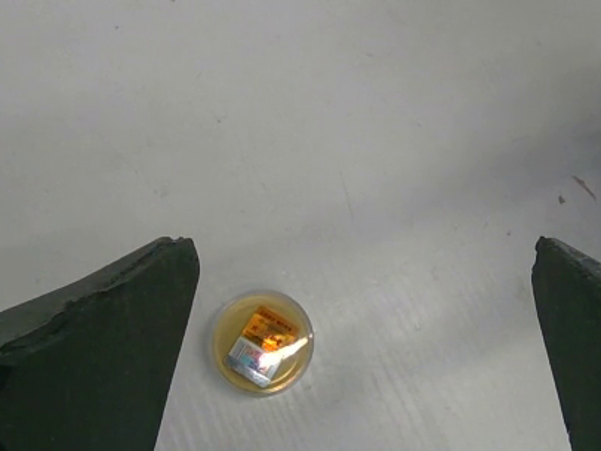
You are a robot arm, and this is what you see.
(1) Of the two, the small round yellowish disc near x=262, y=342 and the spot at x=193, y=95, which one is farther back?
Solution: The spot at x=193, y=95
